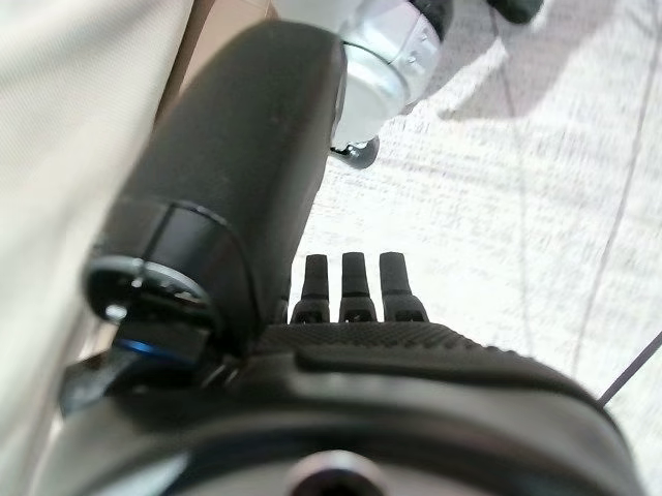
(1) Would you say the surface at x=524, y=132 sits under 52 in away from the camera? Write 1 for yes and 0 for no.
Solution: 1
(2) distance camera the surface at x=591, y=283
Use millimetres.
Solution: Estimated at 560 mm.
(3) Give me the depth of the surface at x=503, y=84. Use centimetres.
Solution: Roughly 56.0 cm from the viewpoint.
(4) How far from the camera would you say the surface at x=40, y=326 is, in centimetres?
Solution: About 38.1 cm from the camera.
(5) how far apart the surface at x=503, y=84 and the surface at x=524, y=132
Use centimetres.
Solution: Looks like 9.5 cm.
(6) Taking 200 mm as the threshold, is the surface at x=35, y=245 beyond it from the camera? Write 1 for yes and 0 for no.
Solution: 1
